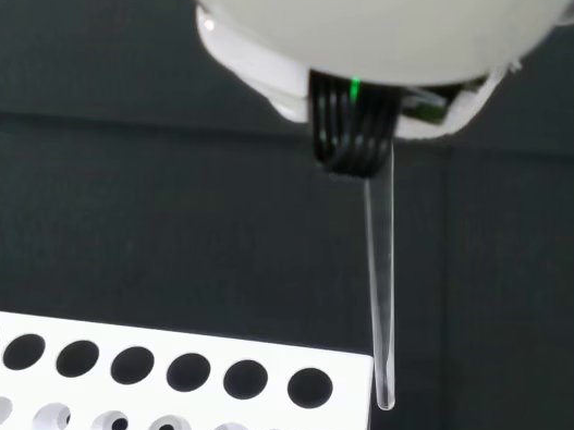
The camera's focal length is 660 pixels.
Tell me how far it is between the point at (364, 400) and the point at (223, 353). (in mm) Use a full sentence. Answer: The straight-line distance between the point at (364, 400) and the point at (223, 353) is 74 millimeters.
Could you estimate how far the point at (223, 353) is from the camera? (in mm) Use a full sentence. Answer: Looking through the camera, the point at (223, 353) is about 335 millimeters away.
depth from camera for the point at (113, 184)
(in mm) Use a full sentence. Answer: The image puts the point at (113, 184) at a depth of 541 millimeters.
Is the point at (43, 198) nearer the camera than the point at (454, 304), or is it the reverse? Use a full sentence. Answer: Weighing the point at (43, 198) against the point at (454, 304) for camera distance, the nearer is the point at (454, 304).
depth from camera for the point at (364, 400)
(in mm) Use a full sentence. Answer: From the look of it, the point at (364, 400) is 315 millimeters from the camera.
